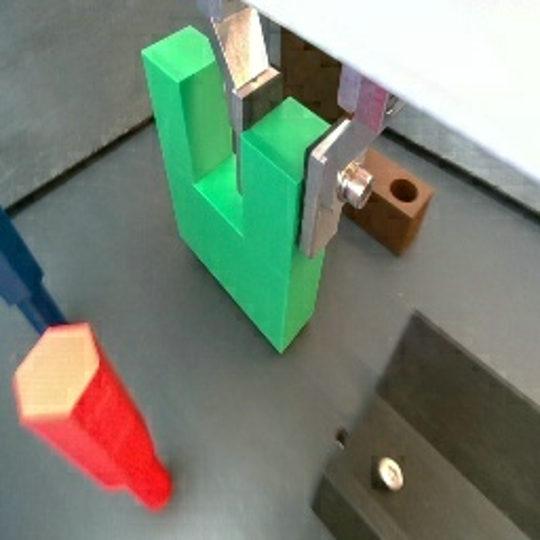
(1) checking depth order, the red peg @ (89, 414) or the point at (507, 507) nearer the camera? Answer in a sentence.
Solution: Of the red peg @ (89, 414) and the point at (507, 507), the lower depth value goes to the red peg @ (89, 414).
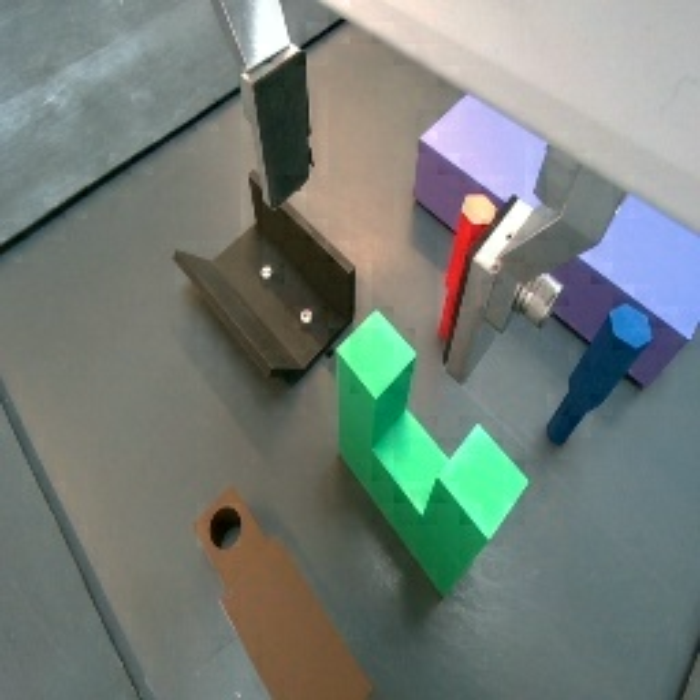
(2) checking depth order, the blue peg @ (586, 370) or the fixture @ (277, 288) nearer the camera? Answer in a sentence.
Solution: Of the blue peg @ (586, 370) and the fixture @ (277, 288), the lower depth value goes to the blue peg.
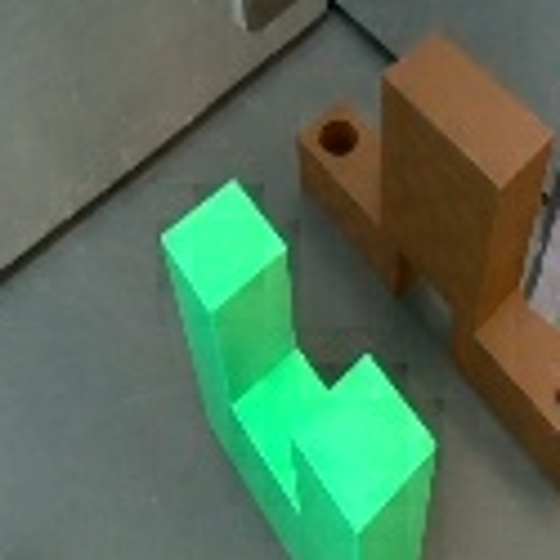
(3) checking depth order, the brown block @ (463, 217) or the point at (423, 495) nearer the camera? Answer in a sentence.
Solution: Of the brown block @ (463, 217) and the point at (423, 495), the lower depth value goes to the point at (423, 495).
